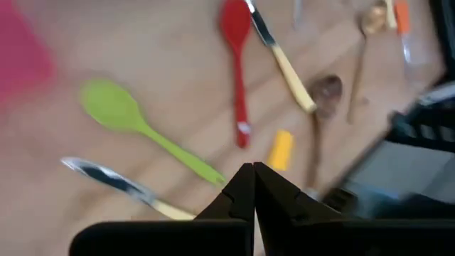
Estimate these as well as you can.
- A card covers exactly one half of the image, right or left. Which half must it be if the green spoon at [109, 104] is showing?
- Right.
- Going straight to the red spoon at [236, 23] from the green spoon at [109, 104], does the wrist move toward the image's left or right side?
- Right.
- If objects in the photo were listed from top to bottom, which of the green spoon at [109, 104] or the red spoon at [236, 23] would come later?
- The green spoon.
